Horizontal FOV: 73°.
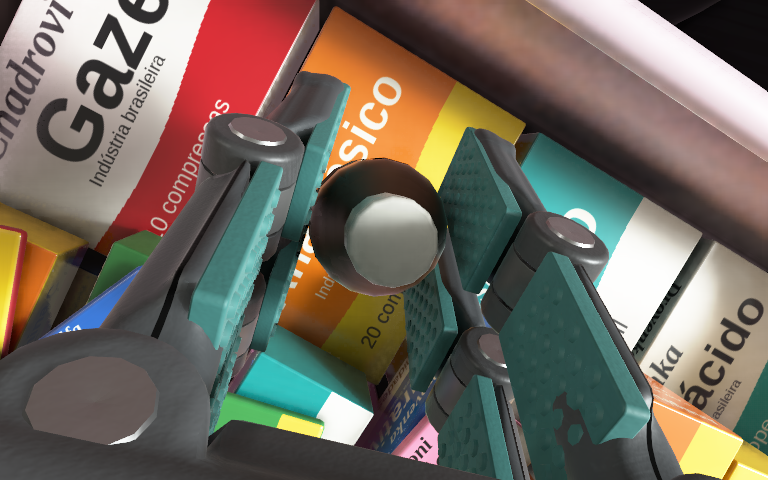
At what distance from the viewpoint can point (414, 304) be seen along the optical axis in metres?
0.137

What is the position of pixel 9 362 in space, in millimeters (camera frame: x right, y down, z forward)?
(-27, 9, 37)

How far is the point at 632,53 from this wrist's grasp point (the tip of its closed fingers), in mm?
80

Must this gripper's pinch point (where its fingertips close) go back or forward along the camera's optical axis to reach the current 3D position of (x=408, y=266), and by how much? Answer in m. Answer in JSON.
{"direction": "back", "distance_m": 0.030}

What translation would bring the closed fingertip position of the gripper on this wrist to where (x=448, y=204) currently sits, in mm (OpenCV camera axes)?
(18, -4, 3)

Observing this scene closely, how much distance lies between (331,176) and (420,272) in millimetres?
42

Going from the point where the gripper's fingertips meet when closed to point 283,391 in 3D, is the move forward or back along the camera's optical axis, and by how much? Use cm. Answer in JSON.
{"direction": "forward", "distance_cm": 4.5}

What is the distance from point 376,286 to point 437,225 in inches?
0.75

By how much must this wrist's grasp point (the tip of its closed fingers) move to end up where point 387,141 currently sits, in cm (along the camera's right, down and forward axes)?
(0.3, -3.3, 7.2)

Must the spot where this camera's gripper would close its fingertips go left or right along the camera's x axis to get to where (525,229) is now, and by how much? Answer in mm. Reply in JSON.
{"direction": "right", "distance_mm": 27}

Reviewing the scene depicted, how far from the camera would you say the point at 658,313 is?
9.16 inches

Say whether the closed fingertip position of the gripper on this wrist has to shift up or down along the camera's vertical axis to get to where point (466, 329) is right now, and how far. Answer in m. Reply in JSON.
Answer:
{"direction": "down", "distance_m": 0.025}

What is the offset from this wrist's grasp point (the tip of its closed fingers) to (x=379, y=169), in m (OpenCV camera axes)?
(0.001, -0.011, -0.016)

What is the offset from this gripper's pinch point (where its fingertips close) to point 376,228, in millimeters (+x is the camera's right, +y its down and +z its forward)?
(0, 2, -32)

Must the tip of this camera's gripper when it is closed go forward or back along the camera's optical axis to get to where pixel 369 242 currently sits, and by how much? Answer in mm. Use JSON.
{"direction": "back", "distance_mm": 32}

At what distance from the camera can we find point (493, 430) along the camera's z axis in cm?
9.1

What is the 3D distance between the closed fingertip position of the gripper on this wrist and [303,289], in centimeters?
8.6

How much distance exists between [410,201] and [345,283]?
0.029 m

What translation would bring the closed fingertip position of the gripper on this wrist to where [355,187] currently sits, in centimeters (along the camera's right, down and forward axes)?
(-0.4, -0.7, -1.8)

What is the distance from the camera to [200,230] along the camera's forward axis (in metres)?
0.061
